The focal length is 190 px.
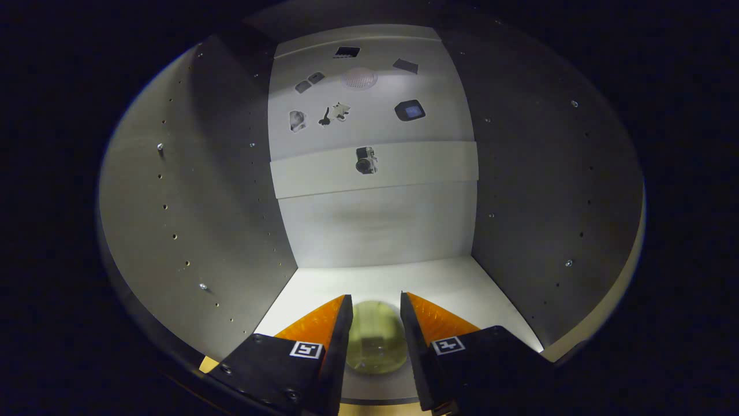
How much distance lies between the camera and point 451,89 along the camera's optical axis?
9.01 inches

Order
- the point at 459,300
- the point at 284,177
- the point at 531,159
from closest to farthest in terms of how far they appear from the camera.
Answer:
the point at 531,159
the point at 459,300
the point at 284,177

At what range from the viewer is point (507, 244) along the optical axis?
0.694 ft

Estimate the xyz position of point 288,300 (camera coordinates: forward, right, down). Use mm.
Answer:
(248, -134, 152)

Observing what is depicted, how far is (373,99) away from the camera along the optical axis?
243 mm

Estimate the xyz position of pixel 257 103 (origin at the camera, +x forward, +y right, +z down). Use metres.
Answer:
(0.217, -0.196, -0.217)

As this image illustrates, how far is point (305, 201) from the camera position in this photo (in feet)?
0.971

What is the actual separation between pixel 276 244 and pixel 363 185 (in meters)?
0.182

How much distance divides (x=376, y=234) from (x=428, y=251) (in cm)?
10.2

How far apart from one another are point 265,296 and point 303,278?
0.094m

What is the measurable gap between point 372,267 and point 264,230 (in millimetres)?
201

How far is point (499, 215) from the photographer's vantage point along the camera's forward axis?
23.0 cm

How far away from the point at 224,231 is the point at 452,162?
13.31 inches

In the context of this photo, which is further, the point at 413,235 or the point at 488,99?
the point at 413,235

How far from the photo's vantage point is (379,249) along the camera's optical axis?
0.325 m

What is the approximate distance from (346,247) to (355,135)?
0.213 m

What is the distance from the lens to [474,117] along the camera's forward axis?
0.235 metres

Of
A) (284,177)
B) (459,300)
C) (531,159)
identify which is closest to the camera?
(531,159)

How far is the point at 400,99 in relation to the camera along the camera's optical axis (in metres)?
0.242

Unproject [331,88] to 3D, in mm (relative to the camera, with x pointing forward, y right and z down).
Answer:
(237, -70, -238)

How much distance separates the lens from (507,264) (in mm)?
209

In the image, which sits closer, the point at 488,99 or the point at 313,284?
the point at 488,99
